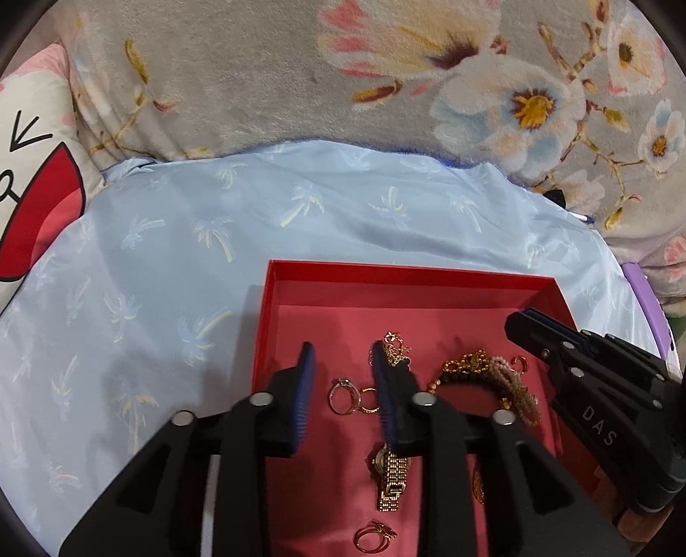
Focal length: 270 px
I want the one farther from the camera, the surface at (330, 219) or the surface at (271, 273). Use a full sentence. Checking the surface at (330, 219) against the surface at (271, 273), the farther from the camera turns out to be the surface at (330, 219).
I'm trying to figure out how much farther back the surface at (353, 422) is than the surface at (389, 493). Any idea in mm? Use a full sentence. The range offset of the surface at (353, 422) beyond the surface at (389, 493) is 32 millimeters.
If you measured from the camera, would the surface at (396, 223) or the surface at (234, 303) be closer? Use a full sentence. From the camera's viewpoint, the closer of the surface at (396, 223) and the surface at (234, 303) is the surface at (234, 303).
I need the actual distance from the surface at (271, 273) to the surface at (234, 303), not the on-screen one. Give it in mm. Use a full sentence. The straight-line distance between the surface at (271, 273) and the surface at (234, 303) is 49 millimeters.
Looking at this photo, what's the depth of the surface at (383, 503) in mm? Use a full sentence. The surface at (383, 503) sits 115 millimeters from the camera.
